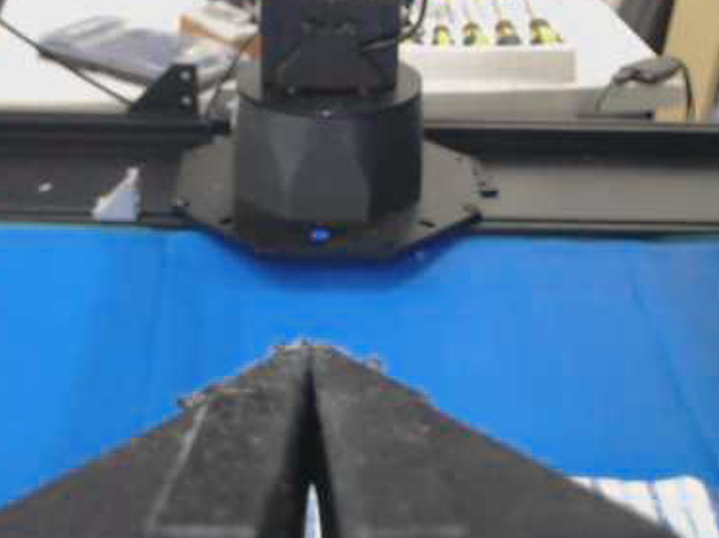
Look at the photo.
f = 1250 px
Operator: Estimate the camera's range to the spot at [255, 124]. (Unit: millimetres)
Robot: about 786 millimetres
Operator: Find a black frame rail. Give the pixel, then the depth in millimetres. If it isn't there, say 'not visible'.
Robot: [625, 180], 912 millimetres
